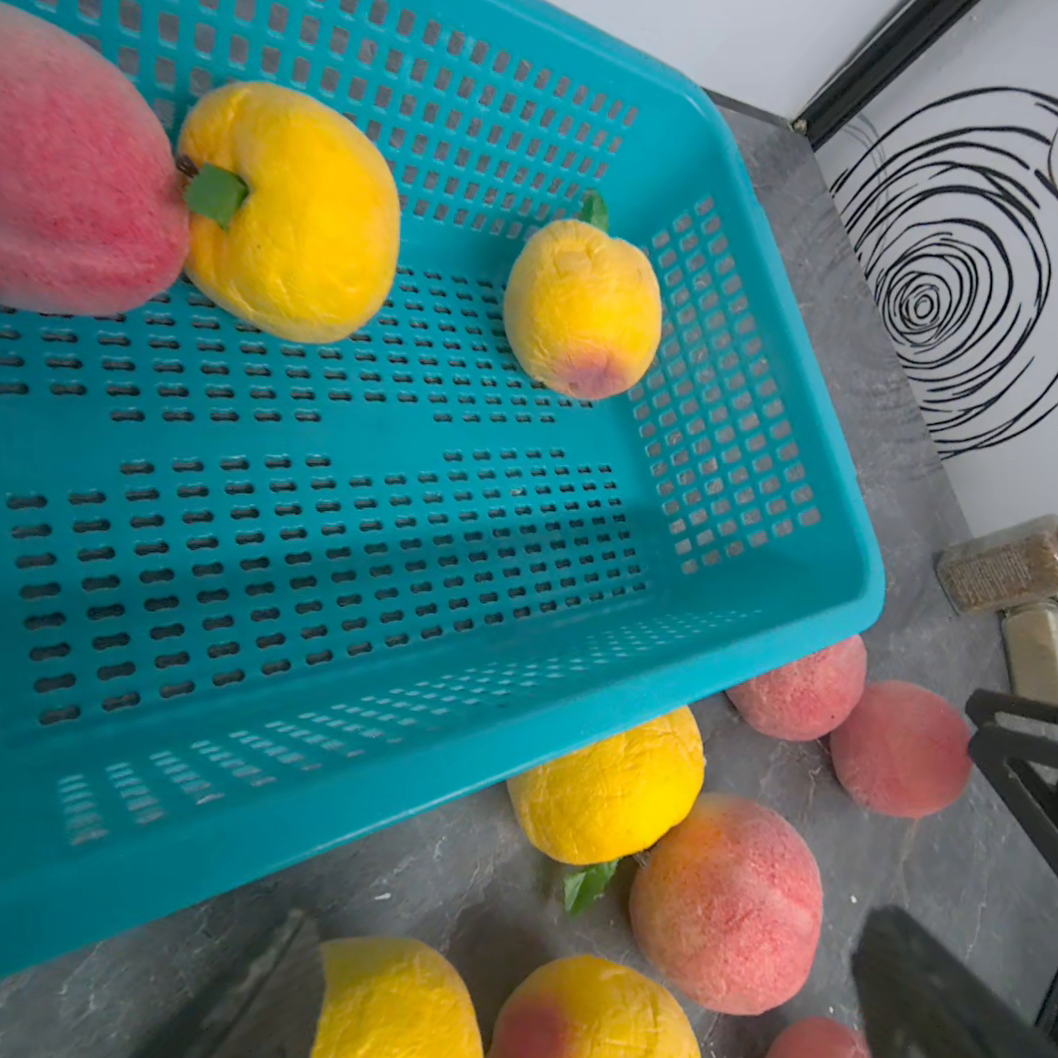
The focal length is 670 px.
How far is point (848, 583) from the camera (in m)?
0.30
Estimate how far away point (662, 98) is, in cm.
32.0
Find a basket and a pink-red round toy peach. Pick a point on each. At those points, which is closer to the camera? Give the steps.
Basket: at (97, 607), depth ≈ 21.1 cm
Pink-red round toy peach: at (902, 765), depth ≈ 36.7 cm
Depths: 21.1 < 36.7
Closer: basket
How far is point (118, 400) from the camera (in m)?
0.23
